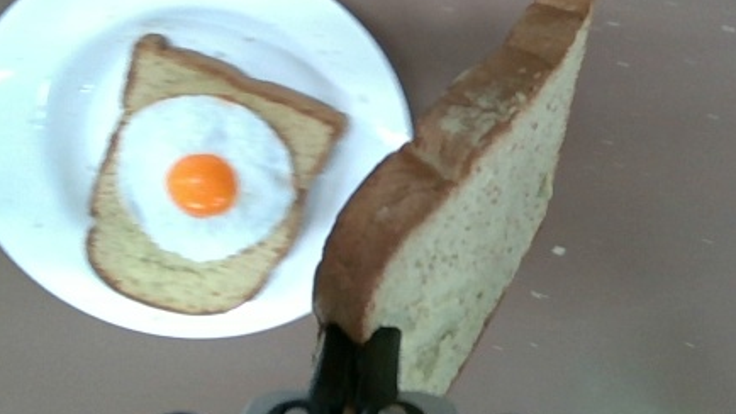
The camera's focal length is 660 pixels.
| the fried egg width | 8.9 cm. |
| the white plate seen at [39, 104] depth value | 32.6 cm. |
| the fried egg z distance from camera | 33.2 cm. |
